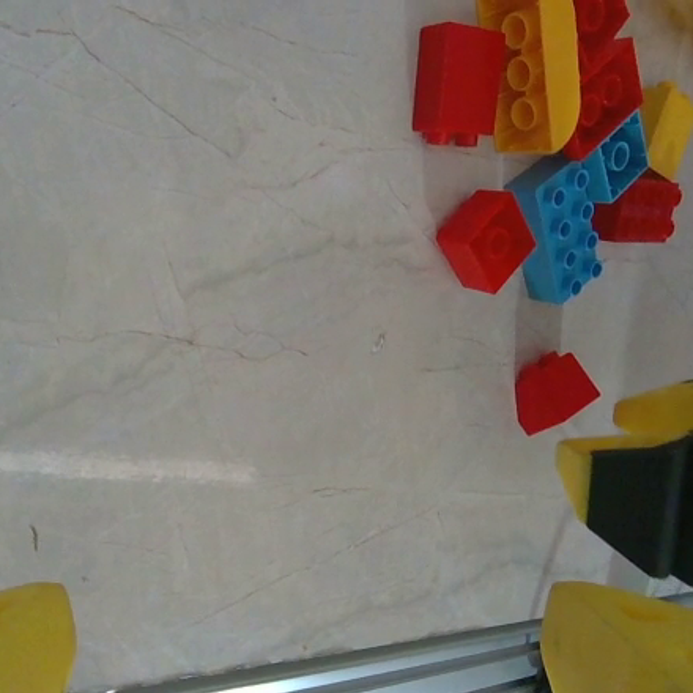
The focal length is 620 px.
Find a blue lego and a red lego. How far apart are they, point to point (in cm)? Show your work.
Blue lego: pixel (618, 164), depth ≈ 29.7 cm
Red lego: pixel (460, 59), depth ≈ 23.5 cm
Gap in the image plane ≈ 9.4 cm
Depth gap = 29.7 - 23.5 = 6.2 cm
Straight-line distance = √(gap in the image plane² + depth gap²) = √(9.4² + 6.2²) = 11.3 cm
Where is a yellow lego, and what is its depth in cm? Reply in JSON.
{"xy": [670, 114], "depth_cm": 31.3}
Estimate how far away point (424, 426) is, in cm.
30.8
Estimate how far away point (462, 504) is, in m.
0.343
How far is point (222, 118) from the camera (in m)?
0.209
